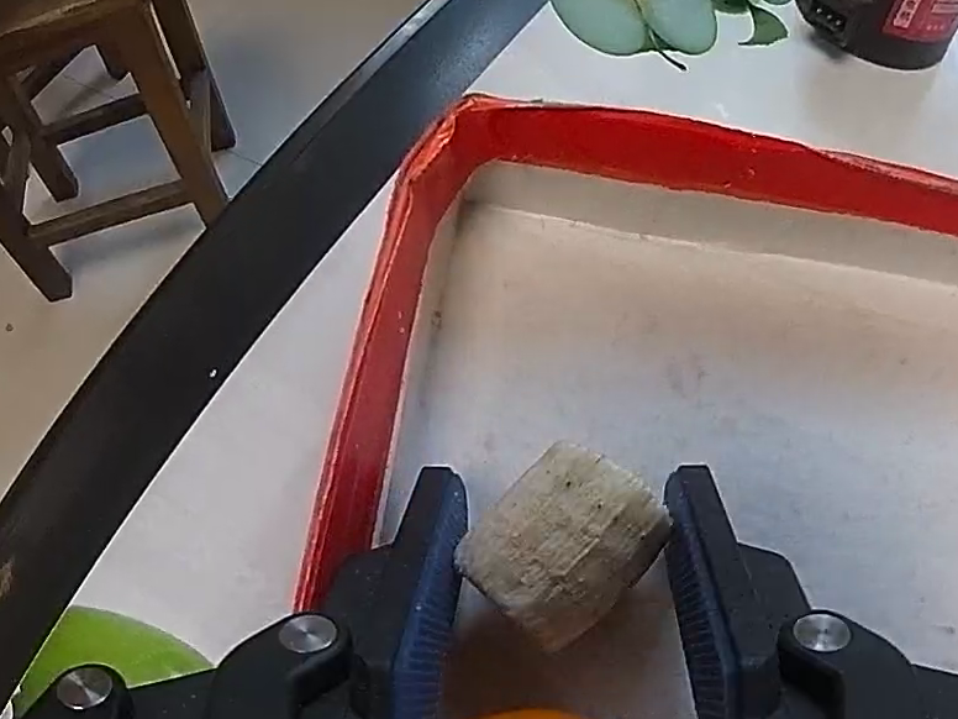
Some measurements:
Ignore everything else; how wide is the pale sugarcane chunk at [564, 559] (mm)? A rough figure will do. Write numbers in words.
twenty-nine millimetres

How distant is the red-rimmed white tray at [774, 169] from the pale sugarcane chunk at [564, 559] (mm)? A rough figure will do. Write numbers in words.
eighty-five millimetres

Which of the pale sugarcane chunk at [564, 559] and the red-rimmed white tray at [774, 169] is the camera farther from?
the red-rimmed white tray

